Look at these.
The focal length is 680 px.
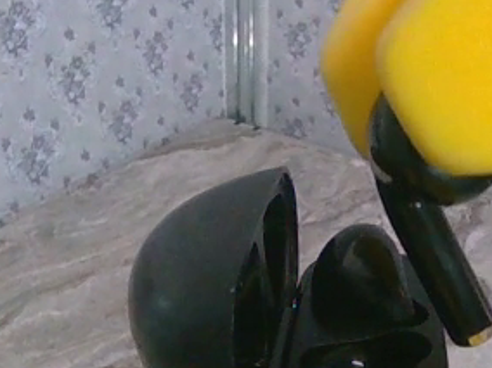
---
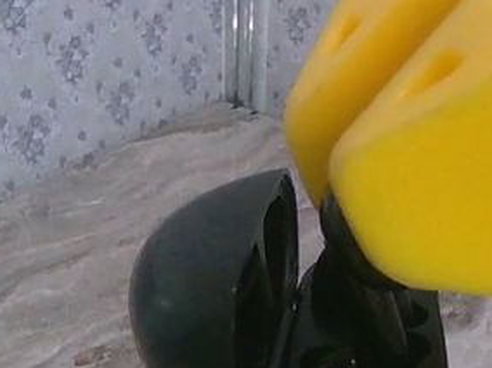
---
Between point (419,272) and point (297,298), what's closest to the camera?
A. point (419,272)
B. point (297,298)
A
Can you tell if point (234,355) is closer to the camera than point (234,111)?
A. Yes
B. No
A
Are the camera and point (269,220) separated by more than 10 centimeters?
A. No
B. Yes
A
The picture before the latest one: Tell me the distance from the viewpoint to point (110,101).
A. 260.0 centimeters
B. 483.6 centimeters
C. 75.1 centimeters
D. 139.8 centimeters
C
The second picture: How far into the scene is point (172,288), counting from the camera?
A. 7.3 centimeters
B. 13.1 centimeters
A
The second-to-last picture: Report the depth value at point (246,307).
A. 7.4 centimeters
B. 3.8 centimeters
A
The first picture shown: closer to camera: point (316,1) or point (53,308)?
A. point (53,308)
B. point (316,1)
A
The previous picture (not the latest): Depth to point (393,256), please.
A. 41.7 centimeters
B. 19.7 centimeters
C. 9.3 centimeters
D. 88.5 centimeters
C
